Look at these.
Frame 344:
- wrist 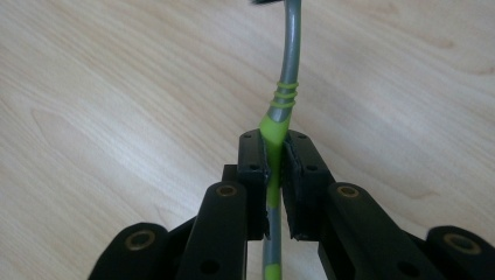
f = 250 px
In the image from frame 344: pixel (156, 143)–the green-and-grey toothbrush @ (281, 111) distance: 13 cm
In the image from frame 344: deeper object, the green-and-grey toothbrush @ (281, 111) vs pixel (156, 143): pixel (156, 143)
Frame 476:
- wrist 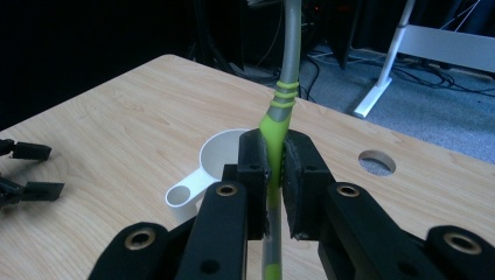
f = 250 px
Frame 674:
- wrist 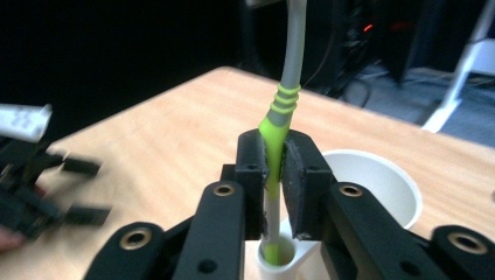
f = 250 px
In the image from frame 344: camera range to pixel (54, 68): 20 cm
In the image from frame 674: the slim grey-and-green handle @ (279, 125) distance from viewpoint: 10 cm
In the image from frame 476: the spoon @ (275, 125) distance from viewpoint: 10 cm
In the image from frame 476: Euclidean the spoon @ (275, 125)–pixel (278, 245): 5 cm
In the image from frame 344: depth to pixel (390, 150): 18 cm
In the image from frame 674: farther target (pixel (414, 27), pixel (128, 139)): pixel (414, 27)
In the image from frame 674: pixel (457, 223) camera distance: 24 cm
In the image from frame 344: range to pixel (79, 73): 20 cm
